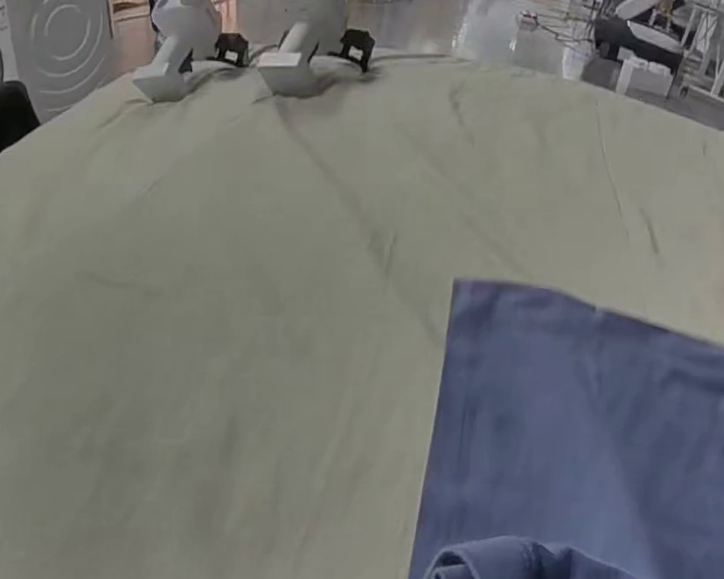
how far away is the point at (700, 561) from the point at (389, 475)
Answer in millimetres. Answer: Around 175mm.
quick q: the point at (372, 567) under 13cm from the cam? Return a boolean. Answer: false
